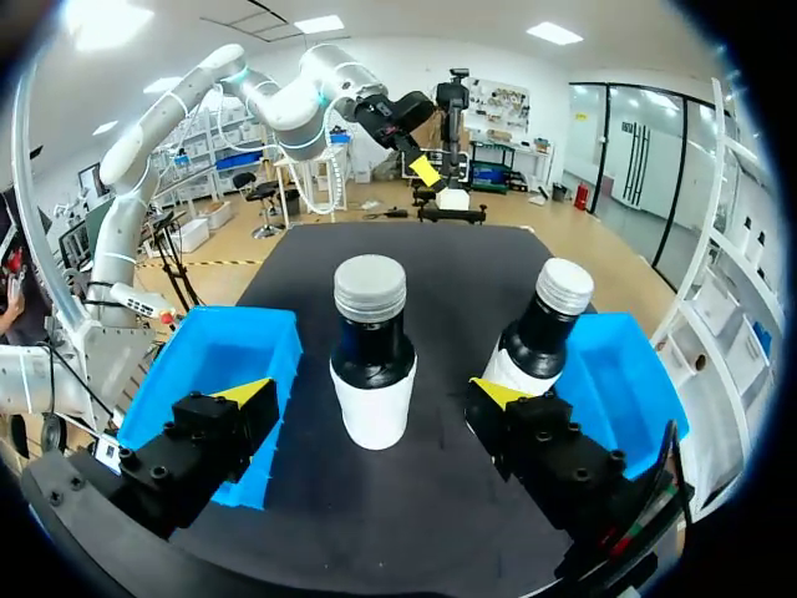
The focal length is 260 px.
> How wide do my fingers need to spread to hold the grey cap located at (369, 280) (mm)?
about 37 mm
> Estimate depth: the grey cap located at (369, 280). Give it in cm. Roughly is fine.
about 14 cm
